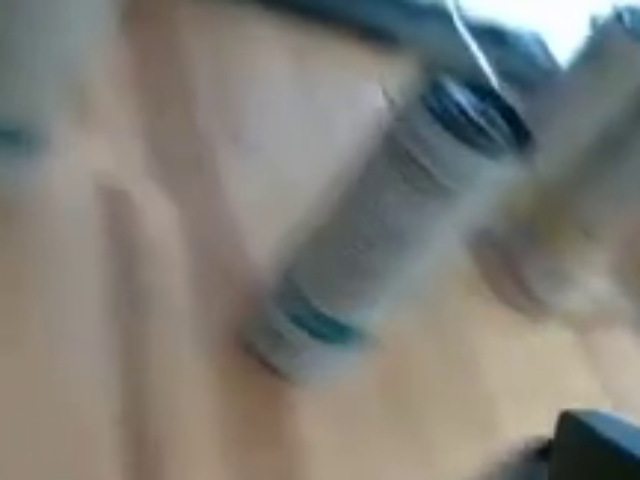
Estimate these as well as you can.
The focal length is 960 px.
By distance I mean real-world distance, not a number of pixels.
straight-line distance the spot at pixel (x=528, y=451) to the spot at pixel (x=28, y=96) - 258 millimeters
straight-line distance the spot at pixel (x=460, y=122) to the spot at pixel (x=487, y=122) - 16 millimeters
straight-line distance the spot at pixel (x=303, y=48) to the spot at pixel (x=448, y=170) - 346 millimeters
closest between the spot at pixel (x=487, y=122) and the spot at pixel (x=528, y=451) - the spot at pixel (x=528, y=451)
distance from camera to the spot at pixel (x=460, y=122) - 387 millimeters
the spot at pixel (x=448, y=170) distance from lens - 382 millimeters
depth of the spot at pixel (x=173, y=13) - 646 millimeters
